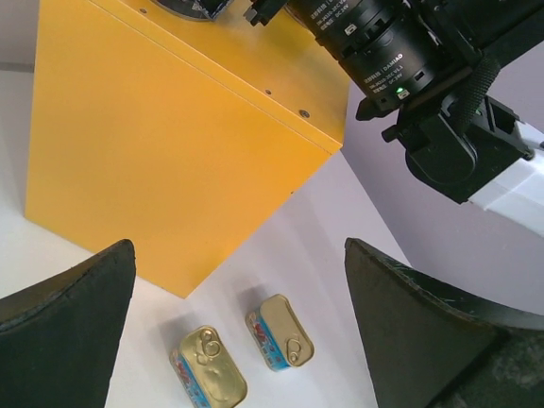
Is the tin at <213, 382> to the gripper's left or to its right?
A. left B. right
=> A. left
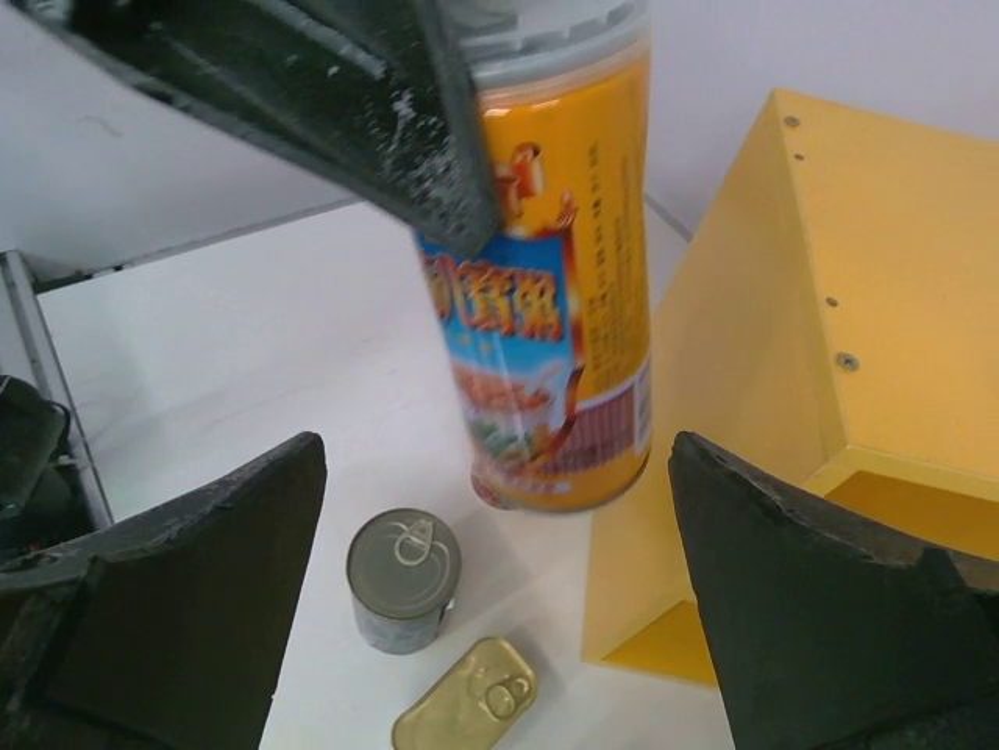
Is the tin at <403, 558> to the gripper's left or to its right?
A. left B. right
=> A. left
